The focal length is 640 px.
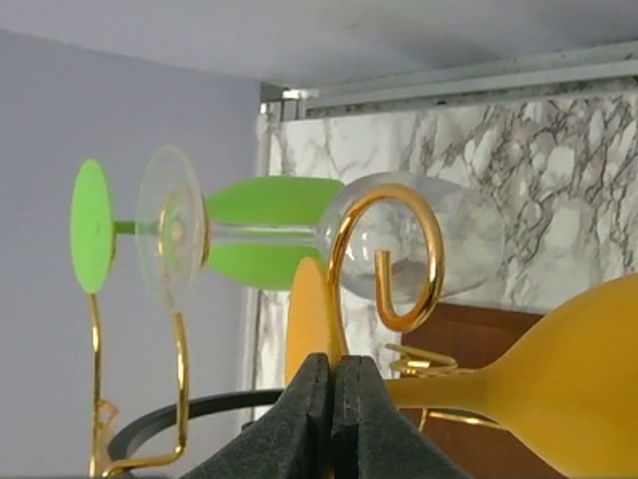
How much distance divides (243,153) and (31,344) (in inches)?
11.69

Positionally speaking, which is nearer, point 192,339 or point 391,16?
point 391,16

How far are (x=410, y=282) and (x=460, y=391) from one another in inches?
6.61

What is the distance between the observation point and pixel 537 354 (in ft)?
0.58

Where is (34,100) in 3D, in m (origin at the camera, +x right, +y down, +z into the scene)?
(-0.258, -0.125, 0.605)

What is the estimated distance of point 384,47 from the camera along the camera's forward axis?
1.720ft

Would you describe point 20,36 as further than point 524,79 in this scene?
Yes

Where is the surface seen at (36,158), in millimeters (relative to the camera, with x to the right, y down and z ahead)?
(-260, -74, 610)

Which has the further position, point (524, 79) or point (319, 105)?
point (319, 105)

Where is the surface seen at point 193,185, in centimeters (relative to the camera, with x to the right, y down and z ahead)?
(-4.9, -2.1, 25.6)

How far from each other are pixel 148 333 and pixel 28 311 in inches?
4.77

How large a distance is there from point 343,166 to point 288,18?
161mm

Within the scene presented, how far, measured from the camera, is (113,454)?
298 mm

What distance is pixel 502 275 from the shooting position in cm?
45.1

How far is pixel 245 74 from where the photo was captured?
0.69m

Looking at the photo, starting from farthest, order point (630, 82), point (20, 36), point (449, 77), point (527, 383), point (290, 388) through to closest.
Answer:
point (20, 36), point (449, 77), point (630, 82), point (527, 383), point (290, 388)

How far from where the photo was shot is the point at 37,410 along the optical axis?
625 millimetres

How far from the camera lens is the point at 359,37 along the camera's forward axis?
1.671 ft

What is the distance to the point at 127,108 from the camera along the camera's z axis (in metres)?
0.65

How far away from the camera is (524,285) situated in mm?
434

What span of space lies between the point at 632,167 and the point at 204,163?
0.46m

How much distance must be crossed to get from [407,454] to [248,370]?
67.1 centimetres

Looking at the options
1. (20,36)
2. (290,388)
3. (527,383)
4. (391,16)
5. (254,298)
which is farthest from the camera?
(254,298)
